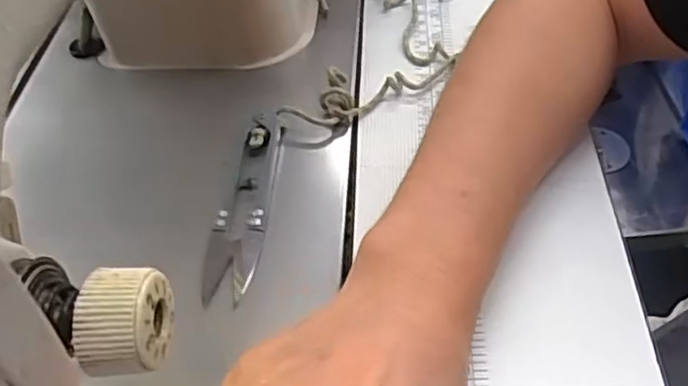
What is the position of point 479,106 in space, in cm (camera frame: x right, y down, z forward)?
(5.7, -3.7, 26.8)

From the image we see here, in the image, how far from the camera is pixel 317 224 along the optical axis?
296 millimetres

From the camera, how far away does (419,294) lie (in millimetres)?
223

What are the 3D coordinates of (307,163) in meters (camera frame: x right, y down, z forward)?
(-0.017, -0.014, 0.320)

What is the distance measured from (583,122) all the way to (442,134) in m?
0.08

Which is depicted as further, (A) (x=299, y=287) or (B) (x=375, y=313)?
(A) (x=299, y=287)

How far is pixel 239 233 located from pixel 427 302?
0.336 feet

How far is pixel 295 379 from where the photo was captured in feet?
0.65

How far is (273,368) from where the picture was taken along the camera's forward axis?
206 millimetres

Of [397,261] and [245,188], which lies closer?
[397,261]

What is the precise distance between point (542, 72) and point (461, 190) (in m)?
0.07

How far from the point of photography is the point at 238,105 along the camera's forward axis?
34.5 cm

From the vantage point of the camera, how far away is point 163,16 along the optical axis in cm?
35.7

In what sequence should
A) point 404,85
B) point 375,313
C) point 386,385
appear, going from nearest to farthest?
point 386,385 → point 375,313 → point 404,85

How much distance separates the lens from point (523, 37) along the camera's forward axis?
11.14 inches

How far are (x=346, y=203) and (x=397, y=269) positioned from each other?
79 mm

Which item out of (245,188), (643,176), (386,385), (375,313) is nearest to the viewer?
(386,385)

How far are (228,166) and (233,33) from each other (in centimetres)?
9.8

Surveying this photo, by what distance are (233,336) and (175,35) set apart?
18.6 centimetres

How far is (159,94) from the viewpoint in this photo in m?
0.36

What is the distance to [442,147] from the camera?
0.864ft

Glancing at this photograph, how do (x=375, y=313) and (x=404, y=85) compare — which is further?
(x=404, y=85)

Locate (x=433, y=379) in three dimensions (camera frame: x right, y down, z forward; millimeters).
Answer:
(29, 59, 206)
